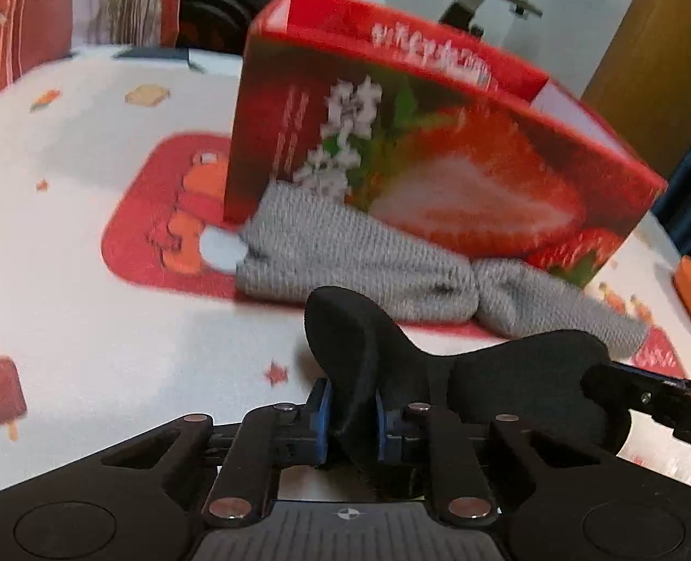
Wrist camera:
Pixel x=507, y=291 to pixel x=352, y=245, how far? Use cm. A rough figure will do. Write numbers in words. Eleven centimetres.
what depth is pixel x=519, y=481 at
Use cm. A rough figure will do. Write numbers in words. Seven centimetres.
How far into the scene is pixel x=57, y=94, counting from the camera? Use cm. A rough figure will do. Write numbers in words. Thirty-two centimetres.
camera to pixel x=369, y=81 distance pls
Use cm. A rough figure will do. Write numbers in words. Nineteen centimetres.
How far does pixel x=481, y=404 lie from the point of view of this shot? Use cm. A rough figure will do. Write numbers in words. Nineteen centimetres.
